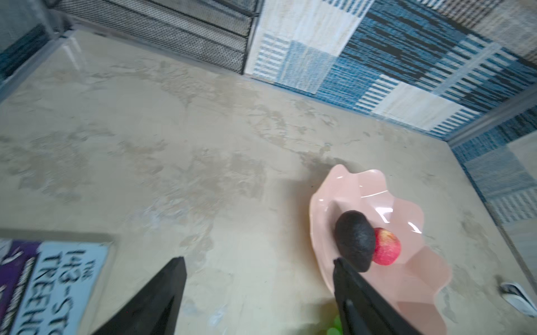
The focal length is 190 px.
**Question:** If the wide shiny pink bowl @ (409,282) were shoved to the left across the picture, would it head toward the middle or the edge?
**Answer:** the middle

**Question:** Which side of centre would the small red apple @ (386,253) appear on in a copy of this photo wrongly mirrored left-to-right twice, left or right?
**Answer:** right

